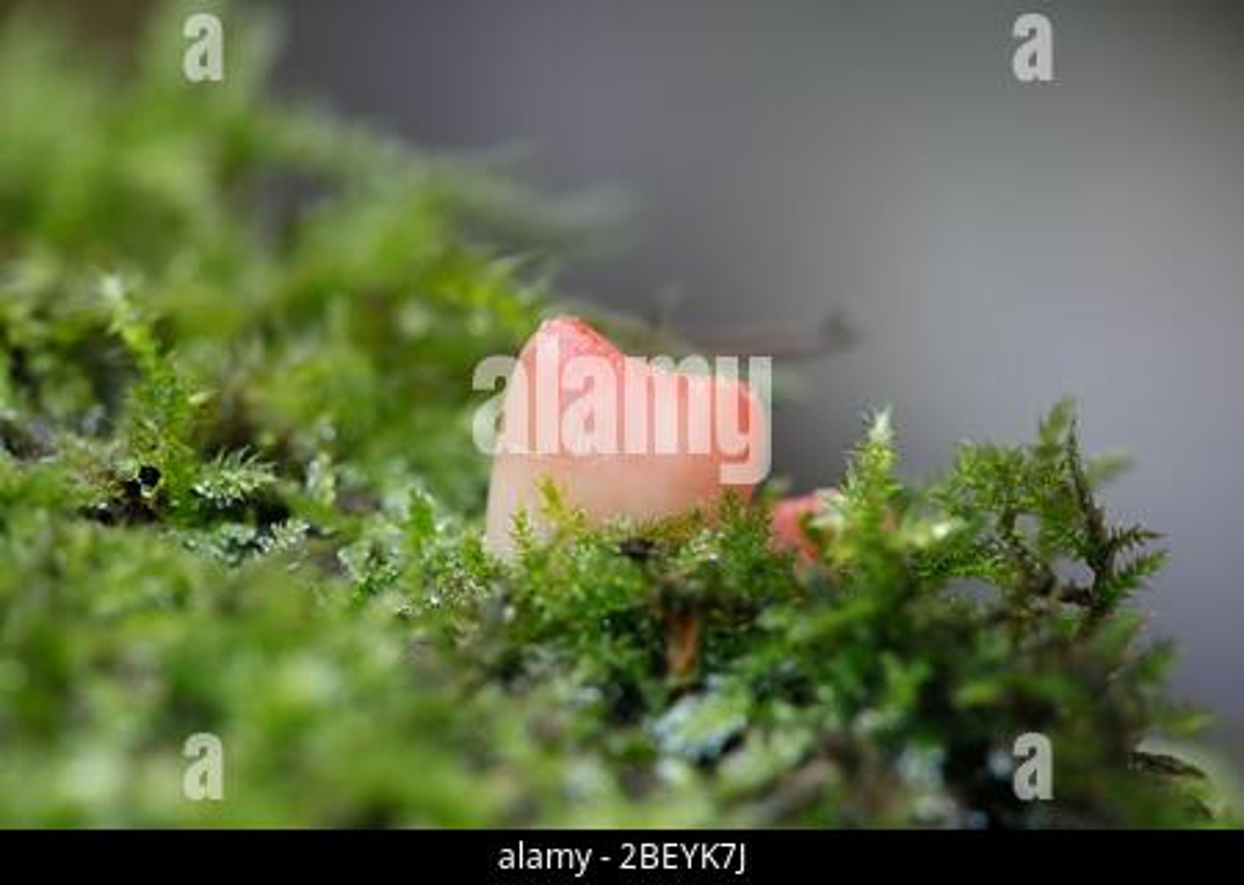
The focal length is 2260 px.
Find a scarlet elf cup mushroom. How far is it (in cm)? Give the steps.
Position in the image: (623, 432)
Endpoints: (496, 441), (767, 421)
Size in pixels = √((767 - 496)² + (441 - 421)²) = 272 px
Physical size ≈ 2.0 cm
Depth = focal length · physical size / size in pixels = 2260 · 2.0 / 272 = 16.6 cm
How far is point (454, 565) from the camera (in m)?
0.165
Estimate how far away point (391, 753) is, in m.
0.131
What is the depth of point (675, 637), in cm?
15.2
